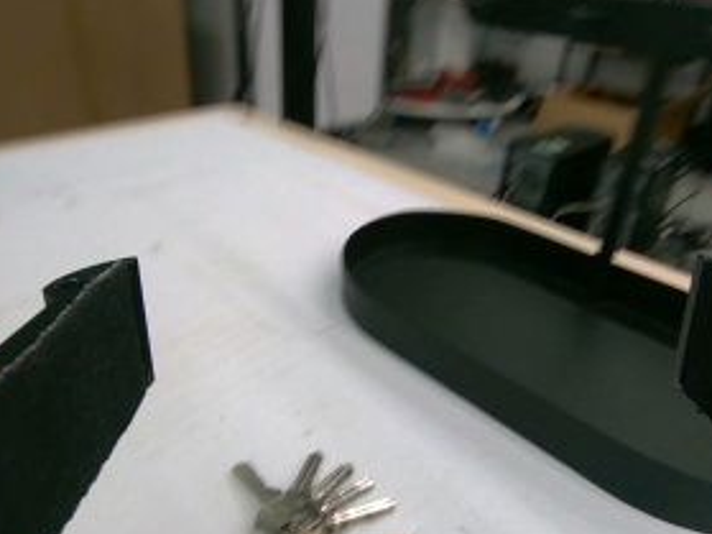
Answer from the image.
Question: The tray at (450, 356) — depth?
A. 1230 mm B. 605 mm C. 2501 mm D. 297 mm
Answer: D

Question: I'm wondering how far the keys at (322, 514) is from the tray at (450, 356).
A. 185 mm B. 108 mm
Answer: B

Question: Distance of the spot at pixel (345, 37) from the lens?
A. 4593 mm B. 2368 mm C. 8908 mm D. 1221 mm
Answer: B

Question: Need the farther of the spot at pixel (348, 456) and the keys at (322, 514) from the camera.
A. the spot at pixel (348, 456) B. the keys at (322, 514)
Answer: A

Question: What's the camera depth reading for the spot at pixel (437, 80)?
A. 1535 mm B. 2864 mm C. 5346 mm D. 9977 mm
Answer: B

Question: Camera distance of the spot at pixel (197, 62)?
A. 4481 mm B. 2074 mm C. 6588 mm D. 3049 mm
Answer: B

Question: depth of the spot at pixel (246, 274)
A. 156 mm B. 640 mm C. 400 mm D. 250 mm
Answer: C

Question: What's the camera depth reading for the spot at pixel (154, 346)?
A. 326 mm B. 228 mm
Answer: A

